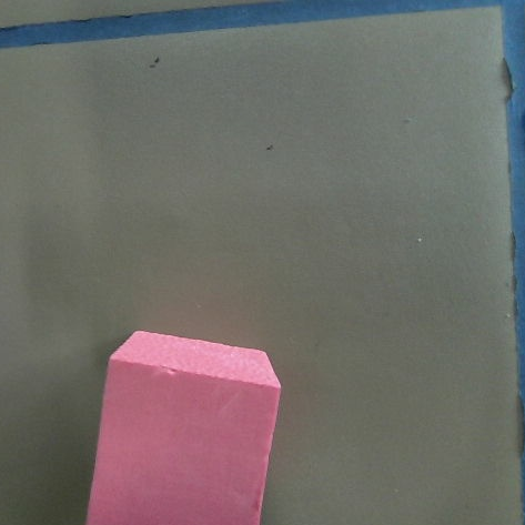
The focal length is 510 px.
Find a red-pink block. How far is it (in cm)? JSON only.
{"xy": [190, 405], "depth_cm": 17.5}
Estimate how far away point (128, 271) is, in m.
0.236
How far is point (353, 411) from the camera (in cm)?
23.3
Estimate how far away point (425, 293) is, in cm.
22.9
